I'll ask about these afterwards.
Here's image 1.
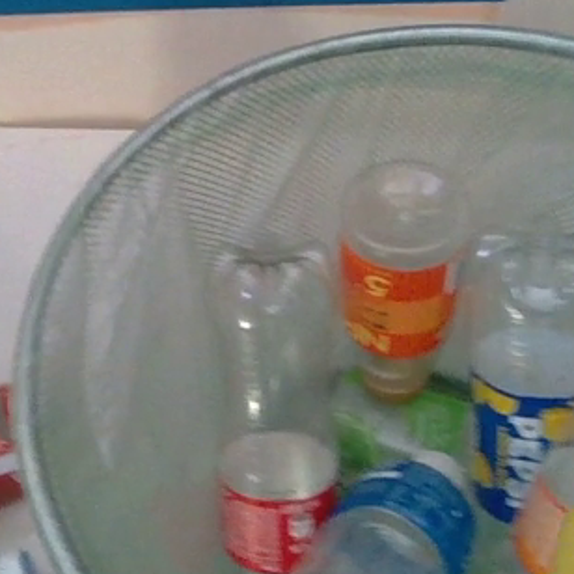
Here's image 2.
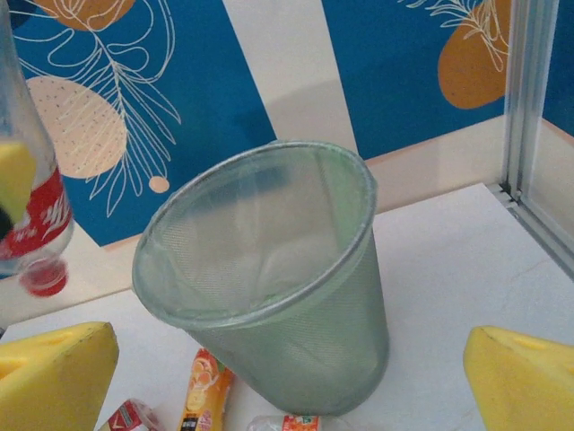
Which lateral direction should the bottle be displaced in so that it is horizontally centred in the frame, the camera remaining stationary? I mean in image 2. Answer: right
